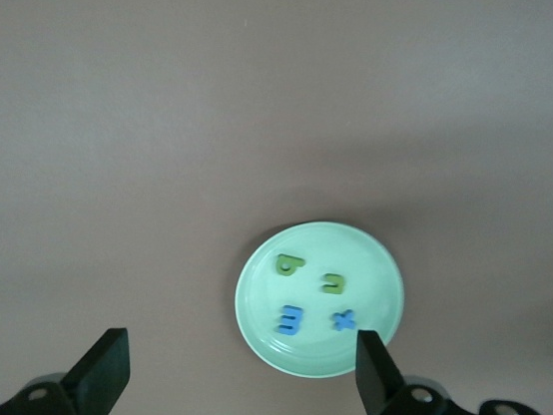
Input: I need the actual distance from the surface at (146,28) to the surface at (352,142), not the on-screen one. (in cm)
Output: 26.5 cm
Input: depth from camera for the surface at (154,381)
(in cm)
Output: 50.2 cm
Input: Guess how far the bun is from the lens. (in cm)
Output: not in frame
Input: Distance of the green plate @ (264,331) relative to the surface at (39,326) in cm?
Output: 28.5 cm
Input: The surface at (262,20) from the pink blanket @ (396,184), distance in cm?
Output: no pink blanket in this image
